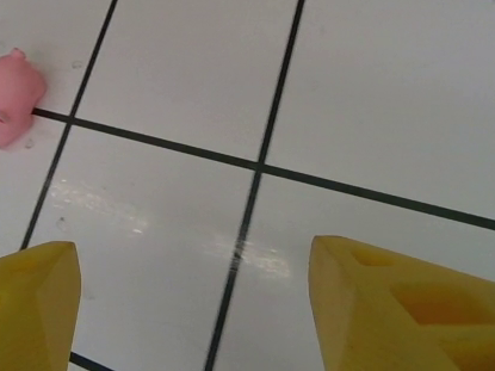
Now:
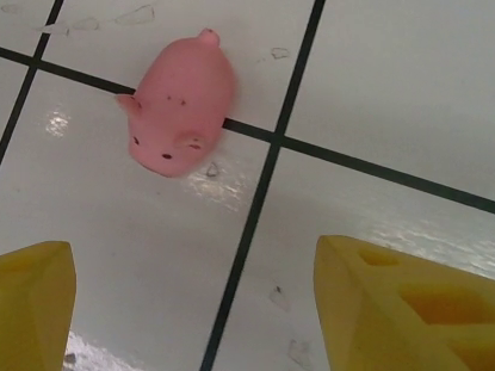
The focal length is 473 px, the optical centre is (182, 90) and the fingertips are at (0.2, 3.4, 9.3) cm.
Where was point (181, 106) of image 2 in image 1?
out of view
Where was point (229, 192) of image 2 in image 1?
[38, 158]
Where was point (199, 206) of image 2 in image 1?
[19, 169]
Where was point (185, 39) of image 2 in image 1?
[3, 56]
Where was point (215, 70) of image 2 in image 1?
[18, 73]
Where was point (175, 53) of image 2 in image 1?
out of view
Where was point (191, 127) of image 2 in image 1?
out of view
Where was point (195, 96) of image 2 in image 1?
[3, 88]
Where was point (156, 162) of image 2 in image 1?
out of view
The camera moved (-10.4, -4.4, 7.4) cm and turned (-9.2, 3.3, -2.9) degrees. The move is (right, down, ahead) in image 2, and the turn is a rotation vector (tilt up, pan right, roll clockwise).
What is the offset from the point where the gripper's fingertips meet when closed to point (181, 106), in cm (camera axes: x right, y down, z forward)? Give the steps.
Match in image 1: out of view, so can't triangulate
Depth ≈ 14.8 cm
Right of the camera = (x - centre x) * depth / focal length = (181 - 182) * 14.8 / 473 = 0.0 cm
Down from the camera = (y - centre y) * depth / focal length = (106 - 90) * 14.8 / 473 = 0.5 cm
Offset = (right, down, depth) - fingertips = (0.0, 0.5, 14.8) - (0.2, 3.4, 9.3) = (-0.2, -2.9, 5.5) cm
If I closed now, would that point be between the fingertips? no
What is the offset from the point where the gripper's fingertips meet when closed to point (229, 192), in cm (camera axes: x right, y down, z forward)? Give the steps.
Match in image 1: (38, 158)
Lens distortion: small
Corrected for the turn = (38, 158) rotated by (9.2, -3.3, 2.9) degrees = (8, 74)
Shift in x = 8 - 229 = -221 px
Pixels from centre = 8 - 182 = -174 px
Depth = (focal length * move right - pixels from centre * move ahead) / shift = (473 * (-10.4) - (-174) * 7.4) / (-221) = (-4919.2 - (-1287.6)) / (-221) = -3631.6 / (-221) = 16.4 cm
Right of the camera = (x - centre x) * depth / focal length = (229 - 182) * 16.4 / 473 = 1.6 cm
Down from the camera = (y - centre y) * depth / focal length = (192 - 90) * 16.4 / 473 = 3.5 cm
Offset = (right, down, depth) - fingertips = (1.6, 3.5, 16.4) - (0.2, 3.4, 9.3) = (1.4, 0.1, 7.1) cm
If I closed now, would that point be between the fingertips? no
